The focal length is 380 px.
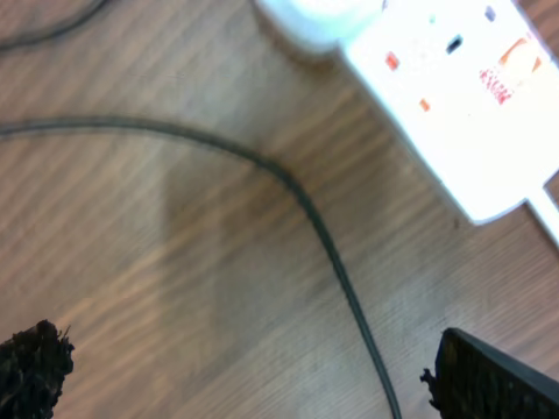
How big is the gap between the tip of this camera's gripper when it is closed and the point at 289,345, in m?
0.124

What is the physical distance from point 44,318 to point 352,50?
8.27 inches

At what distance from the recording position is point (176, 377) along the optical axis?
214mm

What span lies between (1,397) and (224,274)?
13.4cm

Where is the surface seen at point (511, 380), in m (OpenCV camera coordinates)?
(0.043, 0.031, 0.072)

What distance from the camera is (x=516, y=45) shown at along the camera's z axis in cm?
15.6

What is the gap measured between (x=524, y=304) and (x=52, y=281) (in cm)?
25.5

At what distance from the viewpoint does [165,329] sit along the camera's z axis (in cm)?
20.7

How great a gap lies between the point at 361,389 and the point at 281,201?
0.119m

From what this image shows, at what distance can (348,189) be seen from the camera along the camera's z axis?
0.192 metres

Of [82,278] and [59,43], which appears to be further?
[82,278]

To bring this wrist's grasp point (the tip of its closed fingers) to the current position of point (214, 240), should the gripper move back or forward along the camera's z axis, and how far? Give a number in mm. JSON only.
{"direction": "forward", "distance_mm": 101}

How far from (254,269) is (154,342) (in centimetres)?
7.2

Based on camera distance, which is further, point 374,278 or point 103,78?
point 374,278

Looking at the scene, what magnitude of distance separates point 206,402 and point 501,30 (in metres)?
0.234

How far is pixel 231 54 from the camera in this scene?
0.176 m

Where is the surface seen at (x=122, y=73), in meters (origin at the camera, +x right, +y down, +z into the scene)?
(-0.075, -0.065, 0.176)

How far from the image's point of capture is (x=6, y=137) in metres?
0.180

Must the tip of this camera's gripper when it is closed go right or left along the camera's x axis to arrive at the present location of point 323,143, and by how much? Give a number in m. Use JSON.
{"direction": "right", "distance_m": 0.027}

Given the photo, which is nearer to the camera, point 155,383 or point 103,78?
point 103,78

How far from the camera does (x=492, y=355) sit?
0.079 metres

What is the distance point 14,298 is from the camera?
199 mm

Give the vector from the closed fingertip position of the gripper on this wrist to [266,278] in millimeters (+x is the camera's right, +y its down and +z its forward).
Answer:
(-1, 2, 107)

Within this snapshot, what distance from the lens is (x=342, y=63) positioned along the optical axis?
17.8 centimetres

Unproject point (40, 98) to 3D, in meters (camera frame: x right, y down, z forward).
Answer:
(-0.118, -0.055, 0.177)
